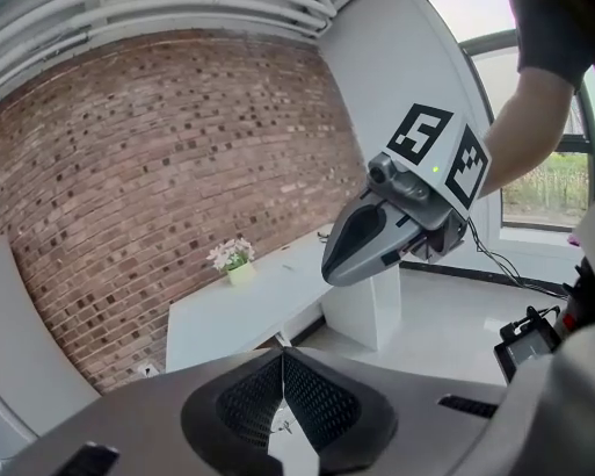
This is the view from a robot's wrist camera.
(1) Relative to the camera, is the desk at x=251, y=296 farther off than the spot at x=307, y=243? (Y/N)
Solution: N.
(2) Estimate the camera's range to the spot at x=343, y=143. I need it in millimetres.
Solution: 1557 mm.
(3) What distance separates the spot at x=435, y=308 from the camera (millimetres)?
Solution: 1118 mm.
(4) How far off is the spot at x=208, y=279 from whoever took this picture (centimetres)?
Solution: 91.0 cm.
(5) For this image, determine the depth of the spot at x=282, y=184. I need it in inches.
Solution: 46.9 in.
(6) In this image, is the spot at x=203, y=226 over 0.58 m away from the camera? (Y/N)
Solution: Y.
